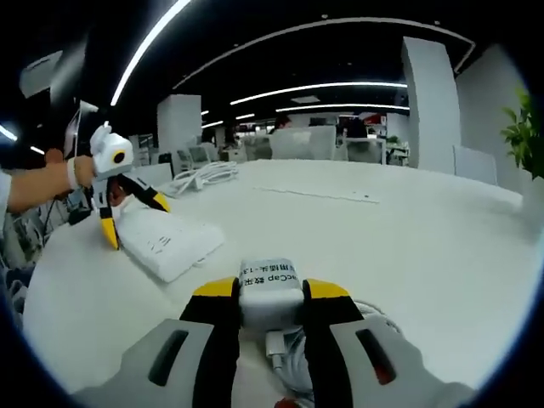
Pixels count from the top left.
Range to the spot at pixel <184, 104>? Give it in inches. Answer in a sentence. From the viewpoint of this photo, the spot at pixel <184, 104> is 161.0 inches away.
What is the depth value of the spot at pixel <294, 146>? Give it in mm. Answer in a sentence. The distance between the lens and the spot at pixel <294, 146> is 1157 millimetres.
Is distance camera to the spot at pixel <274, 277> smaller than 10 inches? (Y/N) Y
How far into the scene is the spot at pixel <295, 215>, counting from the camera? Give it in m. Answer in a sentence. From the viewpoint of this photo, the spot at pixel <295, 215> is 0.267 metres away.
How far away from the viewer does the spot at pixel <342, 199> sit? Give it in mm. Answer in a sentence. The spot at pixel <342, 199> is at a depth of 316 millimetres.
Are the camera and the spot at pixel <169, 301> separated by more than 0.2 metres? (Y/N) N
